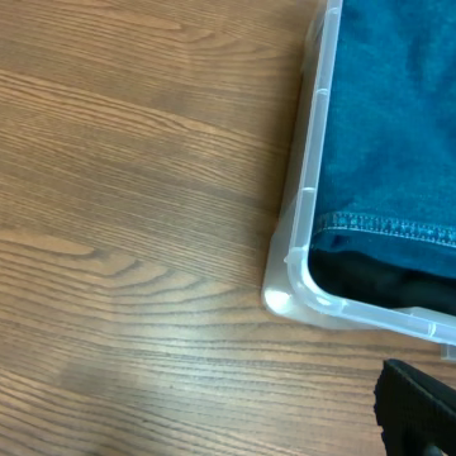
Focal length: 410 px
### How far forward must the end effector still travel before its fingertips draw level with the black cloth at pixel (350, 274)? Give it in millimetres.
188 mm.

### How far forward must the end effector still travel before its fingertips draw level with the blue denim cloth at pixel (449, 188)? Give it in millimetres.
202 mm.

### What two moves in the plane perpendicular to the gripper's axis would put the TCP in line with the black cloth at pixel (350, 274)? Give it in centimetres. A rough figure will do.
Right 13 cm / down 9 cm.

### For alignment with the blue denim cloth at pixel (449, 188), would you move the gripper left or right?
Right.

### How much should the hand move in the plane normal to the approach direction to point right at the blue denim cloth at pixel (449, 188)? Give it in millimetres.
Right 193 mm / down 29 mm.

